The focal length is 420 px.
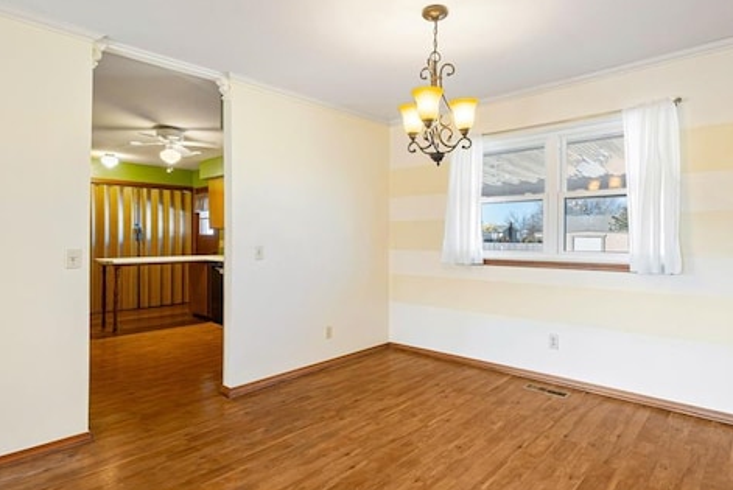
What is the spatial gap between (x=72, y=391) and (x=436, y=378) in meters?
2.69

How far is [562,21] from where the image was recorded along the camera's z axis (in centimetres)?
246

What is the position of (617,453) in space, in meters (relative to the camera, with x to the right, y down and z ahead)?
(1.50, 1.25, 2.41)

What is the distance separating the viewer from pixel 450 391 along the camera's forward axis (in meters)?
3.48

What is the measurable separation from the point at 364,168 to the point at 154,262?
3.39m

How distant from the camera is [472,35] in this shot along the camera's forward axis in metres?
2.68

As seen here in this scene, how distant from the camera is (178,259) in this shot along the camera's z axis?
20.3 ft

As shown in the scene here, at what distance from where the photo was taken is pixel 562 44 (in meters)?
2.76

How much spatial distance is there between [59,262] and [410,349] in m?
3.24

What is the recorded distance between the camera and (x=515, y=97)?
149 inches

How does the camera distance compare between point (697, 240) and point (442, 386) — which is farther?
point (442, 386)

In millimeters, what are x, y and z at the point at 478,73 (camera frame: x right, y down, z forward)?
(916, -1385, 3324)

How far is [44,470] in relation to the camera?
2477mm

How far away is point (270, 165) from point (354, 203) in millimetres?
1062

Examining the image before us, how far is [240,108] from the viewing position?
3534 mm

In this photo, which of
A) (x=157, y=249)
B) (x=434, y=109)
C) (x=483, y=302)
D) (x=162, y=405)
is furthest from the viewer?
(x=157, y=249)

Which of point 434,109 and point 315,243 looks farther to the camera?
point 315,243

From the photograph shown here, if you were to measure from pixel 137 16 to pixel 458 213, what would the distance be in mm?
2894

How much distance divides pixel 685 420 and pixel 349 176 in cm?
350

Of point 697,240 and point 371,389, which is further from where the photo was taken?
point 371,389

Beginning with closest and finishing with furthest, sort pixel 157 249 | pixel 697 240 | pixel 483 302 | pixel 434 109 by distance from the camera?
pixel 434 109 < pixel 697 240 < pixel 483 302 < pixel 157 249

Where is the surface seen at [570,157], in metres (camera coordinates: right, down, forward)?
(1.82, -0.77, 3.59)

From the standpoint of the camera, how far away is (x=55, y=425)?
271 cm
